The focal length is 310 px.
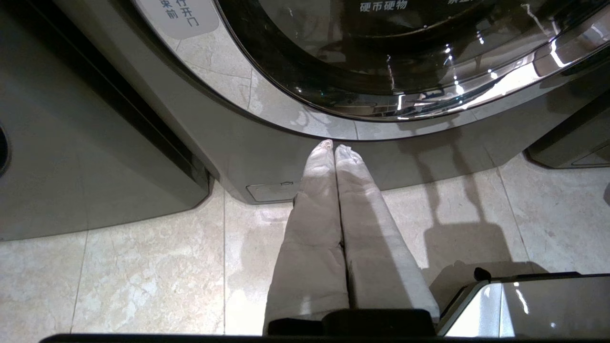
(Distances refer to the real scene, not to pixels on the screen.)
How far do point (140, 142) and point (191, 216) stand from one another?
0.313 metres

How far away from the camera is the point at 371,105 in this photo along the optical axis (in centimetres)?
38.2

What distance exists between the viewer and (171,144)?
21.62 inches

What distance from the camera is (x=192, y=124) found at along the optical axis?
14.98 inches

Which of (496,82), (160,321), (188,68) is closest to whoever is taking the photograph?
(188,68)

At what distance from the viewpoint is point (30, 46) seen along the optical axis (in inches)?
11.35

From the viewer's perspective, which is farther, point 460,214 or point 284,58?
point 460,214

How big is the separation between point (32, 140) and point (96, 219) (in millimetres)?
334

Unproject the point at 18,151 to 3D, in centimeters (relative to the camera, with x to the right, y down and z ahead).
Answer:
(-37.0, -2.8, 39.8)

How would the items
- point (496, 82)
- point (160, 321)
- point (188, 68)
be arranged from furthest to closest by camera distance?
point (160, 321), point (496, 82), point (188, 68)

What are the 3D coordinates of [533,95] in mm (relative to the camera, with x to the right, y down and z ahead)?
(291, -100, 396)

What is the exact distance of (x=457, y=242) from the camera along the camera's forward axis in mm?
685

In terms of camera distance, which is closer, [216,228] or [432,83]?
[432,83]

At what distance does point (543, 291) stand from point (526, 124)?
0.880 ft

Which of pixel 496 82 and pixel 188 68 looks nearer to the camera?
pixel 188 68

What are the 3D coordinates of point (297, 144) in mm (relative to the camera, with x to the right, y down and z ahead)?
(-13, -43, 448)

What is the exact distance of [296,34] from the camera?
0.296 m

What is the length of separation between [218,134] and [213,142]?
29 mm

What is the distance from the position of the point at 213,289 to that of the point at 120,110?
0.437 metres

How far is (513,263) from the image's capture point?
66.3 cm

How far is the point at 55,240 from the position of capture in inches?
29.32

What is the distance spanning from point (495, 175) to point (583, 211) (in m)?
0.197

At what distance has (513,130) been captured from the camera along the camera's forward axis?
1.737ft
